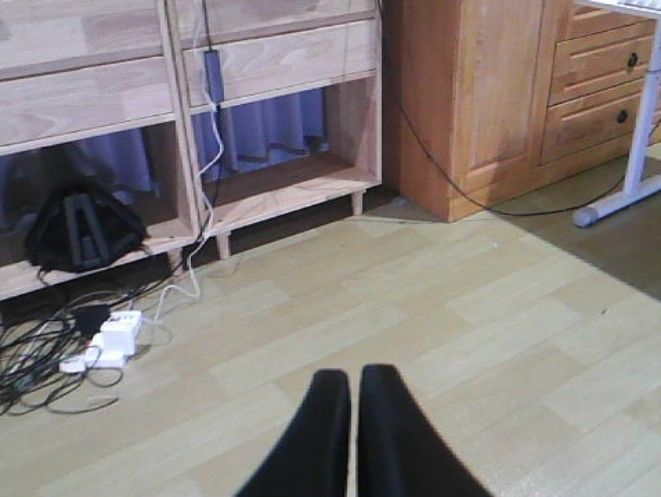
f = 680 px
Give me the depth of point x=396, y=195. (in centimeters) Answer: 221.8 centimeters
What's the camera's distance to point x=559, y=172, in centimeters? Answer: 226.8 centimeters
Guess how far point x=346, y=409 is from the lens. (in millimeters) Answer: 100 millimeters
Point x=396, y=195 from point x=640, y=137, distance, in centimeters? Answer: 75.2 centimeters
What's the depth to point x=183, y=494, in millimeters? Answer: 1235 millimeters
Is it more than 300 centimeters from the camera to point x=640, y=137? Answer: No
